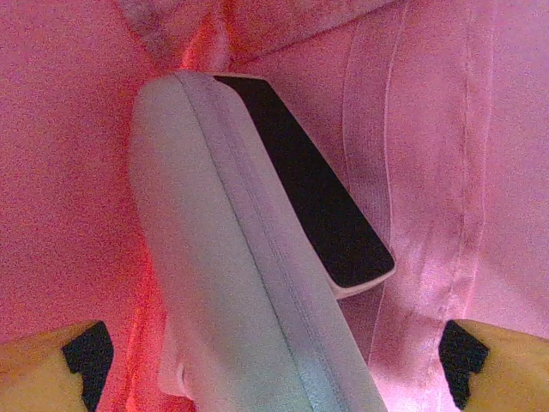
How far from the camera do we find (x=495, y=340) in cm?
7.5

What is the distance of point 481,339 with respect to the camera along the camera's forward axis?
77 mm

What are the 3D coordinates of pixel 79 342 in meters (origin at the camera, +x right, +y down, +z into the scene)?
(-0.047, 0.032, 0.080)

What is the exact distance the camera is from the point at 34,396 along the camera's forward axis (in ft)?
0.218

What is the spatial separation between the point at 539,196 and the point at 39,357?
0.584 ft

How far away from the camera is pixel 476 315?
0.505 feet

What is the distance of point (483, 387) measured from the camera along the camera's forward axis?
7.6 cm

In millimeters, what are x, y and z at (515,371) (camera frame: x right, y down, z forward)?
(47, 32, 66)

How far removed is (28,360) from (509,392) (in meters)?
0.098

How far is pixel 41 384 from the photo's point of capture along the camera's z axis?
0.068m

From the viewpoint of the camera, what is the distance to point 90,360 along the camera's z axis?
0.279 feet

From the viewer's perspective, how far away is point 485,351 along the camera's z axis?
7.5 centimetres

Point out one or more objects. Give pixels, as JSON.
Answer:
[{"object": "flat slab", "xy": [313, 202]}, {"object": "pale oblong zipped pencil case", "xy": [232, 257]}]

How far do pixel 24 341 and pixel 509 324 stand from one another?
0.175 metres
